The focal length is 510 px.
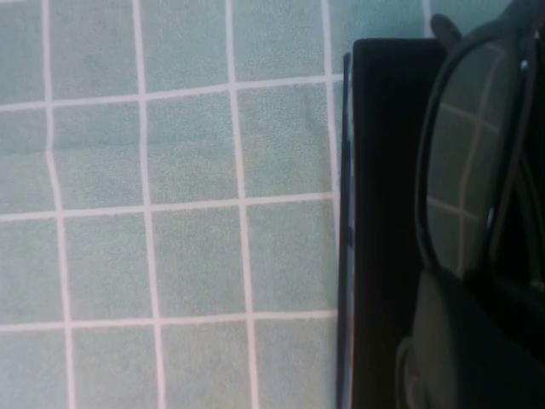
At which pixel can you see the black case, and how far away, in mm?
[383, 214], 181 mm

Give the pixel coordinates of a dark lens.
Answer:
(464, 163)

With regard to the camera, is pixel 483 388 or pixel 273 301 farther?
pixel 273 301

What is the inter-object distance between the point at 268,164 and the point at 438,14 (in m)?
0.089

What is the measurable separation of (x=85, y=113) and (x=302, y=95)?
0.307ft

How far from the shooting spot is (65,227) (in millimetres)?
220

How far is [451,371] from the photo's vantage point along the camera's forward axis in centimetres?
7.5

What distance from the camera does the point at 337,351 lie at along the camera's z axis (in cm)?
20.4

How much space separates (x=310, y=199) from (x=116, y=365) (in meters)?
0.105

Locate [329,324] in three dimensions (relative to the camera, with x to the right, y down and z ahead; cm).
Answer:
(2.3, 4.3, 20.3)

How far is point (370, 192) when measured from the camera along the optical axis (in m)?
0.182

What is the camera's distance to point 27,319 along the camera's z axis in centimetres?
22.2

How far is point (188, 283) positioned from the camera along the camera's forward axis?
0.693ft

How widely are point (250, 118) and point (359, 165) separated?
0.054 meters

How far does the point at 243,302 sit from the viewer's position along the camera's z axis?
0.681ft

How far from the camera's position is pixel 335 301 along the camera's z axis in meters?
0.203

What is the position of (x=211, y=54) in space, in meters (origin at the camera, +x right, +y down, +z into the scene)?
(-0.025, -0.067, 0.215)

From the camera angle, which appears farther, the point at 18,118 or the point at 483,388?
the point at 18,118
